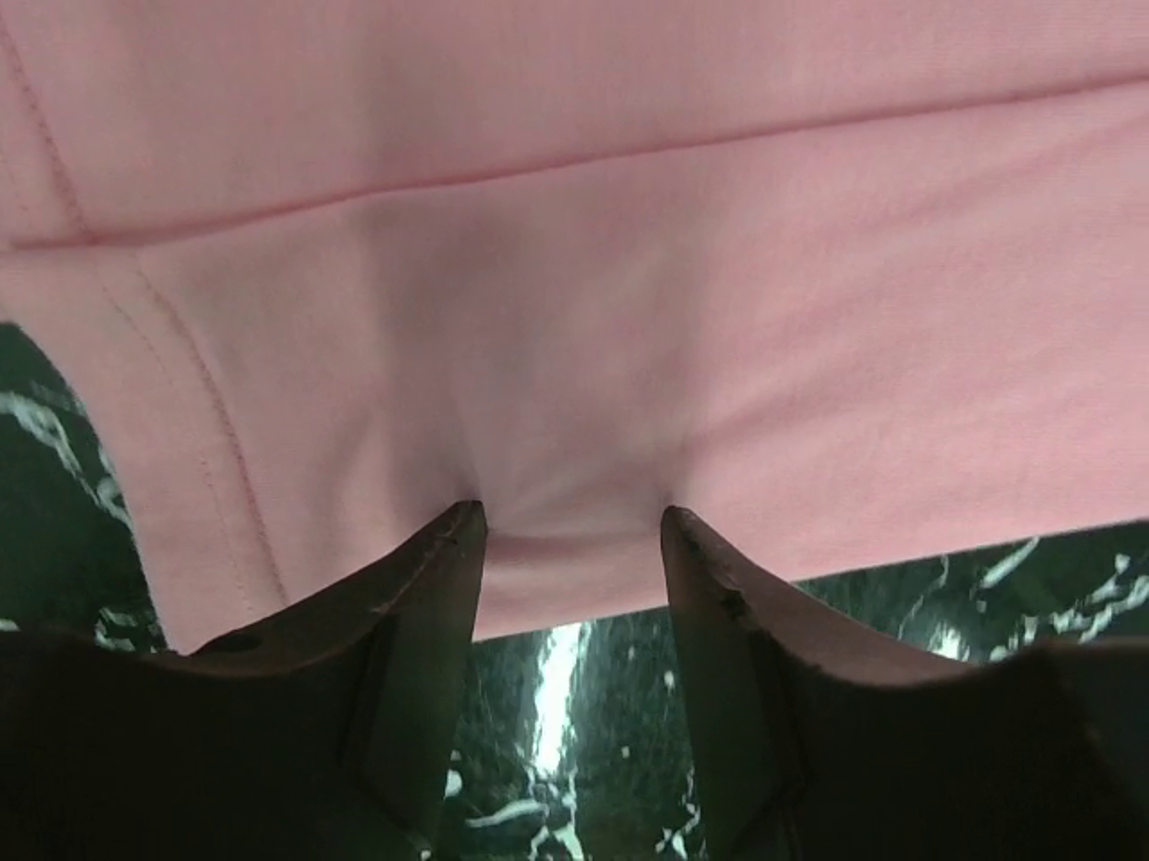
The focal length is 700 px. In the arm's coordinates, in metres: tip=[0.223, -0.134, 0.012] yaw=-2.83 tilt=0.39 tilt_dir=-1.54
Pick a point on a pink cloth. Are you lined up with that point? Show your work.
Pink cloth: at (783, 268)
Spot straight below the gripper: (566, 518)
Error right in the picture ≈ 0.040 m
Error up in the picture ≈ 0.053 m
Picture right, in the arm's axes = (cos(yaw), sin(yaw)) = (cos(-2.83), sin(-2.83)) = (-0.952, -0.307)
Picture up, in the arm's axes = (-sin(yaw), cos(yaw)) = (0.307, -0.952)
Move = error right × picture right + error up × picture up = 0.040 × (-0.952, -0.307) + 0.053 × (0.307, -0.952) = (-0.022, -0.063) m
Goal = tip + move = (0.223, -0.134) + (-0.022, -0.063) = (0.201, -0.197) m
Length of the move = √((-0.022)² + (-0.063)²) = 0.067 m
Lined up (within 0.02 m)? 0.067 ≥ 0.02, so no
